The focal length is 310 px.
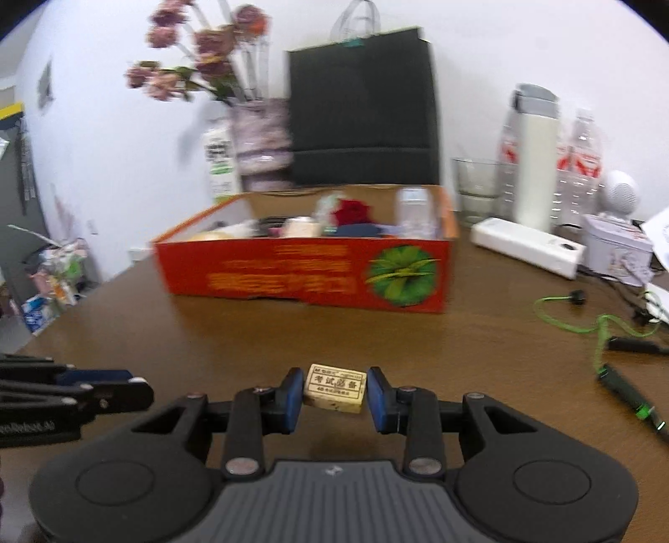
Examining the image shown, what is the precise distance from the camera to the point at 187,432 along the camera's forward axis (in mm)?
66

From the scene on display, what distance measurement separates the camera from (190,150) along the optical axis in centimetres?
73.2

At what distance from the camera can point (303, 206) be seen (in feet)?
1.554

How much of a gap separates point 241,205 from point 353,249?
31.1 cm

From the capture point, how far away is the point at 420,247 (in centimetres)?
23.2

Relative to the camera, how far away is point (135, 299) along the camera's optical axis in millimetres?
358

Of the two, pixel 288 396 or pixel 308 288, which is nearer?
pixel 288 396

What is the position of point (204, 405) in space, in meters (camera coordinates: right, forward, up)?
(-0.040, 0.084, -0.031)

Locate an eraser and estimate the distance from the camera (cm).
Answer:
(334, 389), 12.4 cm

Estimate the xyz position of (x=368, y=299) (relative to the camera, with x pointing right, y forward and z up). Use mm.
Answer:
(28, 271, 1)

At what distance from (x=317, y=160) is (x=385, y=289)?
0.340 metres

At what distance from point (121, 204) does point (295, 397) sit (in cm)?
130.9

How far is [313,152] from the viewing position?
1.620ft

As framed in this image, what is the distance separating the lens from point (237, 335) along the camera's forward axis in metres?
0.267

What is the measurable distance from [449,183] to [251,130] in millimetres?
381

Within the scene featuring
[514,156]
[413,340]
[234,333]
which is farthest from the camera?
[514,156]

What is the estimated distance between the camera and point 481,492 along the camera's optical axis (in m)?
0.045

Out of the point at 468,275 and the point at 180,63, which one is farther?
the point at 180,63
